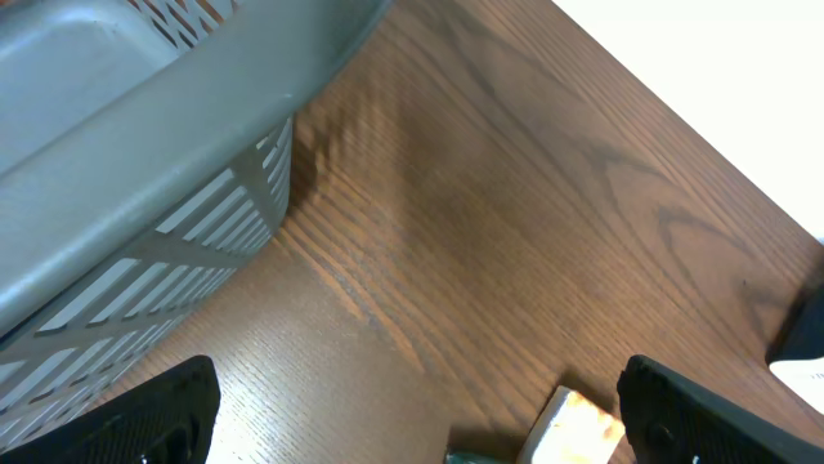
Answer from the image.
**what's the side-to-side gap from the fingers to the grey basket located at column 147, row 143
Answer in millimeters.**
Left 50mm.

**The grey basket located at column 147, row 143: how far in front of the fingers, along the direction the hand points in millimeters?**
7mm.

